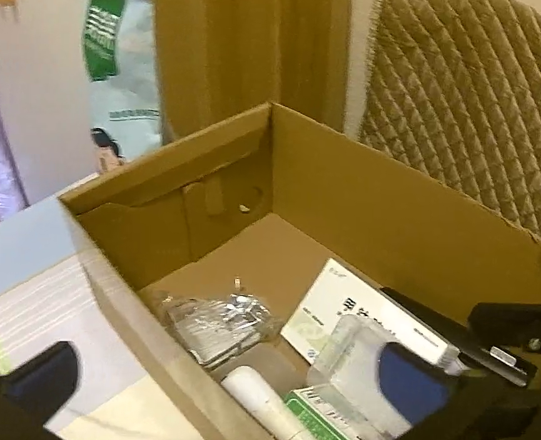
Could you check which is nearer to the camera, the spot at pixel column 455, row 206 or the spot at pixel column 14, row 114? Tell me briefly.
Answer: The spot at pixel column 455, row 206.
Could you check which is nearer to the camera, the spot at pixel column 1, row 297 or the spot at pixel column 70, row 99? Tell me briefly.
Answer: The spot at pixel column 1, row 297.
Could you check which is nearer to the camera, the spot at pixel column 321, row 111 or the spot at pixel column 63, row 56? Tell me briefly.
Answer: The spot at pixel column 63, row 56.
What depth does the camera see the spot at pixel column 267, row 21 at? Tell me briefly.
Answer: 26.9 inches, roughly.
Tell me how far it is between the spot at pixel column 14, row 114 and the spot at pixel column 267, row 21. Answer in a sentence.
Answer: I'd say 27.6 inches.
